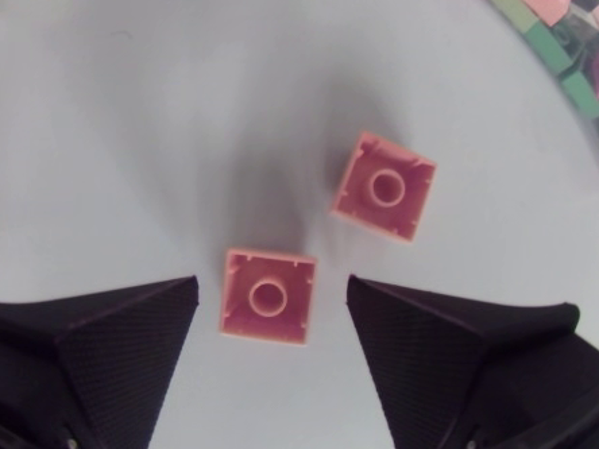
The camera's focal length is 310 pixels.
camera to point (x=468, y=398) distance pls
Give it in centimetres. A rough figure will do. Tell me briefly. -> Point (x=468, y=398) lies at roughly 5 cm from the camera.
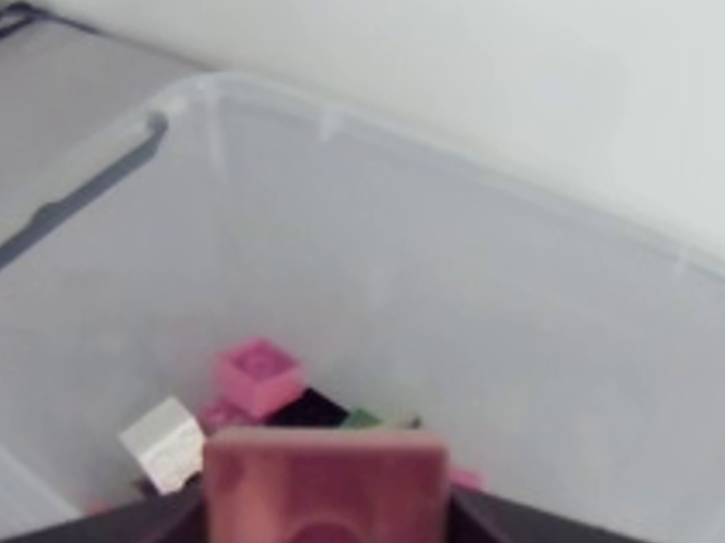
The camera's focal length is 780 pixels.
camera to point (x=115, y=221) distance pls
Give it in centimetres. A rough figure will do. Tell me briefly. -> Point (x=115, y=221) lies at roughly 31 cm from the camera.
